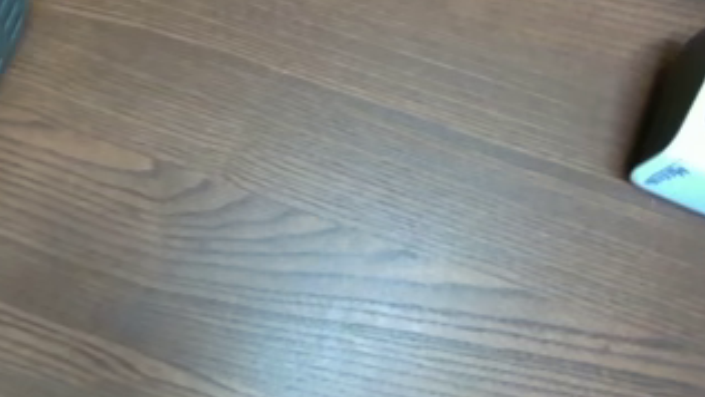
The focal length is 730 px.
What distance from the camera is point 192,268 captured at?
465 mm

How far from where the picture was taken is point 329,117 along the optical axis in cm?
50.7

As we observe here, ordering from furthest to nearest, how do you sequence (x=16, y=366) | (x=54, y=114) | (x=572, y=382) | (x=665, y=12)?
(x=665, y=12) > (x=572, y=382) > (x=54, y=114) > (x=16, y=366)

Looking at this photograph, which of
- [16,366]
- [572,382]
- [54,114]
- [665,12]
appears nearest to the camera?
[16,366]

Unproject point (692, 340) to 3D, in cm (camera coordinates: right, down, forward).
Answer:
(22.3, 9.5, 53.4)

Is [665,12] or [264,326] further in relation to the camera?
[665,12]

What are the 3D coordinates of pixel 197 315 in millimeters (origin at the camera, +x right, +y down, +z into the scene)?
(-100, 76, 460)

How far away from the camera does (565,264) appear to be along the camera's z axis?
524mm

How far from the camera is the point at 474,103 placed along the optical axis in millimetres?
532

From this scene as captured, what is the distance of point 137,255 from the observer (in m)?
0.459

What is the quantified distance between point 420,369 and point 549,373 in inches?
3.40

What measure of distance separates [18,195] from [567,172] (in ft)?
1.232

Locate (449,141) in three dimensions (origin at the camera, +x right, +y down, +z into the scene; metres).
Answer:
(0.064, -0.039, 0.522)

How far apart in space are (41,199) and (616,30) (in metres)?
0.428

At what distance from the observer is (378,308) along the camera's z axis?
48.8 cm

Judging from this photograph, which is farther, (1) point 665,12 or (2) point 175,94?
(1) point 665,12

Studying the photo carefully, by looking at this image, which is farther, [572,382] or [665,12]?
[665,12]

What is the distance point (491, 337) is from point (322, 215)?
0.449 feet

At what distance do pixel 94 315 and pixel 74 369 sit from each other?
0.036 metres

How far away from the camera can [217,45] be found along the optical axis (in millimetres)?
499

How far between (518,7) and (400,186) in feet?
0.535

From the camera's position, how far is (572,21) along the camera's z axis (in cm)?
56.1

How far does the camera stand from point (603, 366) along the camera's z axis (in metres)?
0.516
